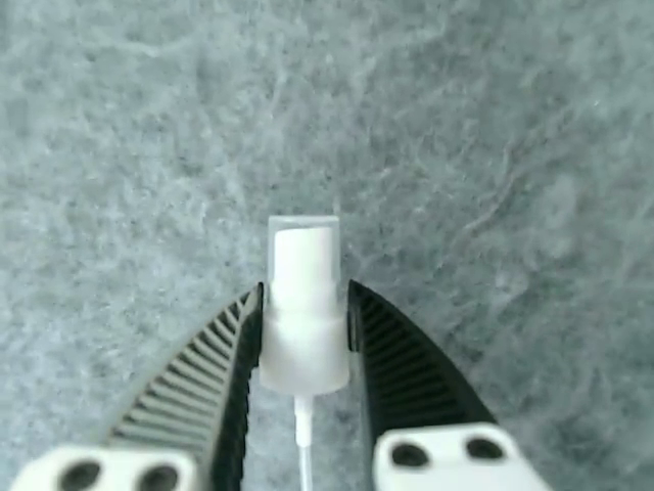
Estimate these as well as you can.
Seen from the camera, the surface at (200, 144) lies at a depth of 14 cm.
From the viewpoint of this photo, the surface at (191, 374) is 10 cm away.
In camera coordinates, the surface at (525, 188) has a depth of 14 cm.
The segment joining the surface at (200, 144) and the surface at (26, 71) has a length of 6 cm.
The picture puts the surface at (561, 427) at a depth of 15 cm.
